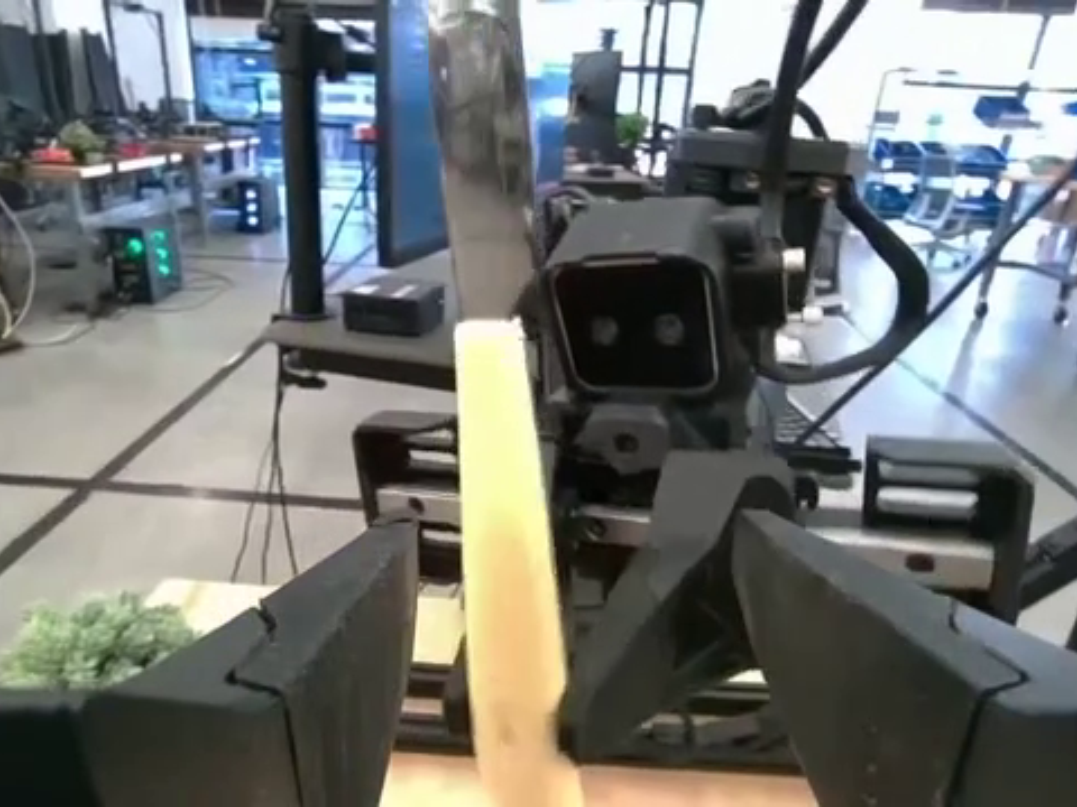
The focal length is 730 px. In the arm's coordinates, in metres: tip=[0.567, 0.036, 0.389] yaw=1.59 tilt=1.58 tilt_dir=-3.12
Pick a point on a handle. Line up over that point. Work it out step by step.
Handle: pixel (512, 559)
Where the gripper would land: (560, 718)
Error right in the picture ≈ -0.009 m
Error up in the picture ≈ 0.009 m
Picture right, in the arm's axes = (cos(yaw), sin(yaw)) = (cos(1.59), sin(1.59)) = (-0.019, 1.000)
Picture up, in the arm's axes = (-sin(yaw), cos(yaw)) = (-1.000, -0.019)
Move = error right · picture right + error up · picture up = -0.009 · (-0.019, 1.000) + 0.009 · (-1.000, -0.019) = (-0.009, -0.009) m
Goal = tip + move = (0.567, 0.036) + (-0.009, -0.009) = (0.558, 0.027) m
Length of the move = √((-0.009)² + (-0.009)²) = 0.013 m
Already lined up (within 0.02 m)? 0.013 < 0.02, so yes
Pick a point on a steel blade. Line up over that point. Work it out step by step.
Steel blade: pixel (481, 155)
Where the gripper would land: (560, 718)
Error right in the picture ≈ -0.017 m
Error up in the picture ≈ 0.050 m
Picture right, in the arm's axes = (cos(yaw), sin(yaw)) = (cos(1.59), sin(1.59)) = (-0.019, 1.000)
Picture up, in the arm's axes = (-sin(yaw), cos(yaw)) = (-1.000, -0.019)
Move = error right · picture right + error up · picture up = -0.017 · (-0.019, 1.000) + 0.050 · (-1.000, -0.019) = (-0.050, -0.018) m
Goal = tip + move = (0.567, 0.036) + (-0.050, -0.018) = (0.517, 0.018) m
Length of the move = √((-0.050)² + (-0.018)²) = 0.053 m
Already lined up (within 0.02 m)? 0.053 ≥ 0.02, so no
